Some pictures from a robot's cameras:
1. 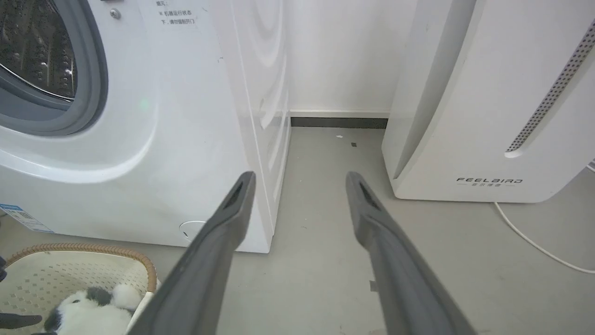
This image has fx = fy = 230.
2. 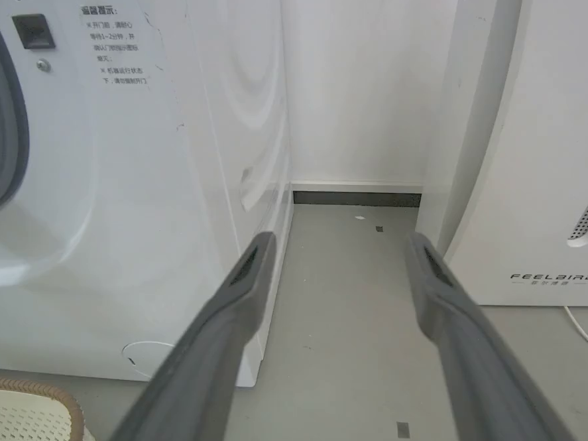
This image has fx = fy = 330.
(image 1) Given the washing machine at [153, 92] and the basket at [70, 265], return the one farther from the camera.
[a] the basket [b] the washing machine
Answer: [a] the basket
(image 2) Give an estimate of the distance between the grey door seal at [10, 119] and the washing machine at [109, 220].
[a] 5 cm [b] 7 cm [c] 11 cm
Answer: [c] 11 cm
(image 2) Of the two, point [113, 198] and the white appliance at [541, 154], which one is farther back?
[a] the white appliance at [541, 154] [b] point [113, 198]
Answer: [a] the white appliance at [541, 154]
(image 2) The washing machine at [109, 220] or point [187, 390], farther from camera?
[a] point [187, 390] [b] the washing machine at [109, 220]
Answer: [b] the washing machine at [109, 220]
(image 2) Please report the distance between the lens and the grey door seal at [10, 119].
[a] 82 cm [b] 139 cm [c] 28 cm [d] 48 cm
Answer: [c] 28 cm
